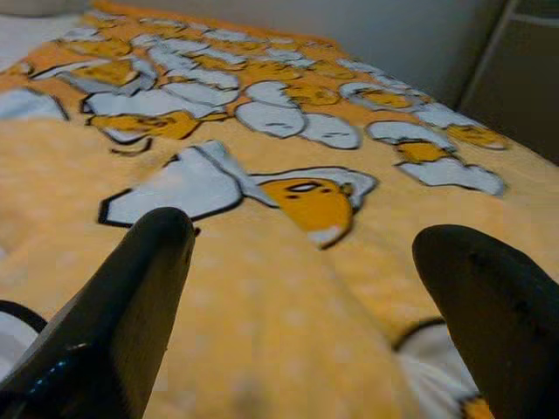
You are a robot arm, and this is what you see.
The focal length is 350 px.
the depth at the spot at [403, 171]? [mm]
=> 448 mm
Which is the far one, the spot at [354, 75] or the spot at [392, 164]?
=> the spot at [354, 75]
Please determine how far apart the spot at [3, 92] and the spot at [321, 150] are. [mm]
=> 417 mm
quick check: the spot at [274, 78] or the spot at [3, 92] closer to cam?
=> the spot at [3, 92]
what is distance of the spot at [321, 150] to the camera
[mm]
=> 464 mm
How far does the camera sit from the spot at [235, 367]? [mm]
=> 177 mm
